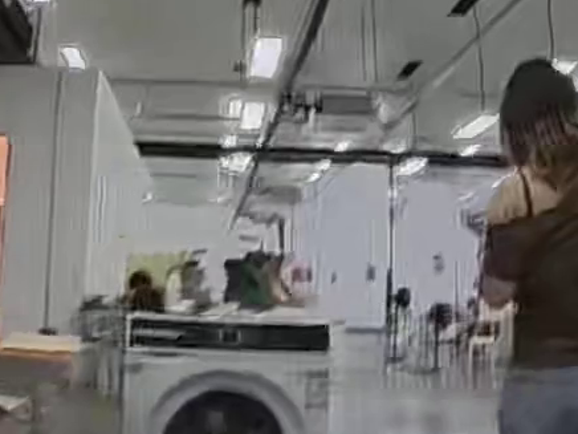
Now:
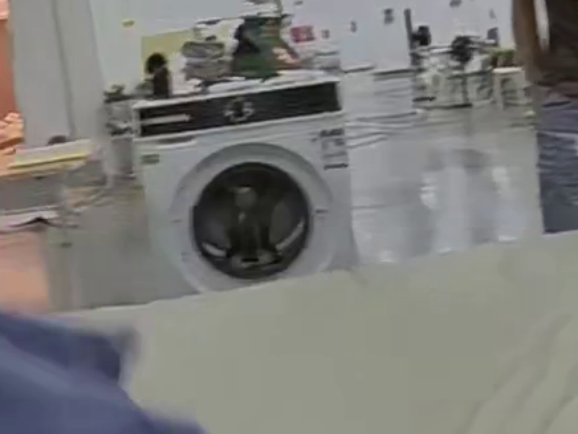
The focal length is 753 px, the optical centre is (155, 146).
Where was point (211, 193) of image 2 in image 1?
[186, 413]
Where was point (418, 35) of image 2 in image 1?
[397, 296]
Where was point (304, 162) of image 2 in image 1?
[285, 398]
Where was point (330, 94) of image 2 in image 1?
[322, 337]
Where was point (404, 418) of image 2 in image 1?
out of view
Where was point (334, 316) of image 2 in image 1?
out of view
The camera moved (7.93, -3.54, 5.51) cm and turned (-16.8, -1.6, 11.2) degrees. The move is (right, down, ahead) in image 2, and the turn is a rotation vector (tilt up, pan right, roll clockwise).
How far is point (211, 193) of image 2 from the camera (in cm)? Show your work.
Same point in image 1: (186, 413)
Lens distortion: too large to triangulate
Estimated depth ≈ 212.3 cm
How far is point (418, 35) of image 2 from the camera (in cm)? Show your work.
Same point in image 1: (397, 296)
Lens distortion: too large to triangulate
Estimated depth ≈ 800.7 cm
